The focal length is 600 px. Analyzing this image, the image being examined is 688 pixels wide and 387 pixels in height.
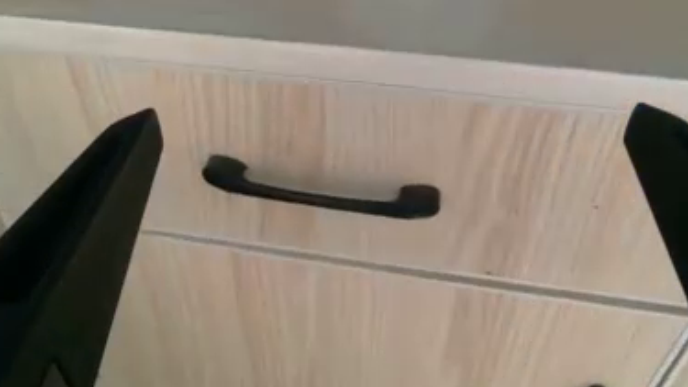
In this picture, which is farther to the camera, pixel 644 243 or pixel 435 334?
pixel 435 334

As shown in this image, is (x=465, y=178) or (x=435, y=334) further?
(x=435, y=334)

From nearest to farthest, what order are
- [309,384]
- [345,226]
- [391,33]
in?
[391,33] < [345,226] < [309,384]

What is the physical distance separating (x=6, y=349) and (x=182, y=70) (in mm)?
247

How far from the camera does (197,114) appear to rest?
31.8 cm

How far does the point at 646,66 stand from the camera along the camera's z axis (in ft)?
0.90

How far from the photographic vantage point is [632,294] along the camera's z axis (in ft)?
1.24

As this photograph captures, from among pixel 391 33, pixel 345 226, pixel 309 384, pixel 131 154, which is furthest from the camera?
pixel 309 384

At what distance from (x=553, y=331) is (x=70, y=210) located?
15.11 inches

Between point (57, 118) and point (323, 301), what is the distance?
207mm

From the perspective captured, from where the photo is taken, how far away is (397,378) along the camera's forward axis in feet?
1.59

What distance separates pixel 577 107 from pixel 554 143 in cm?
2.5

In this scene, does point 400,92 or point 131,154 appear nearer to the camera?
point 131,154

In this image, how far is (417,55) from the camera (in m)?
0.28

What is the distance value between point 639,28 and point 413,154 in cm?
13.1

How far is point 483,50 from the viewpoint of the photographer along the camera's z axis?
27.9cm

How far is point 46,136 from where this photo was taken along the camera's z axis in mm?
347

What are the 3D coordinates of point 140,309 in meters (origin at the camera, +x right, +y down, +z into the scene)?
(-0.155, 0.088, 0.469)

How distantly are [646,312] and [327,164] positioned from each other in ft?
0.76

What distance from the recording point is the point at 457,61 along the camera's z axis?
0.27 metres

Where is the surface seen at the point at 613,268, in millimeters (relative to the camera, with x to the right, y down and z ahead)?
(161, 45, 362)

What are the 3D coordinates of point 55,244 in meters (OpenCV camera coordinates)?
(-0.040, 0.007, 0.086)

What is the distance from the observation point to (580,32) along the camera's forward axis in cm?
29.4
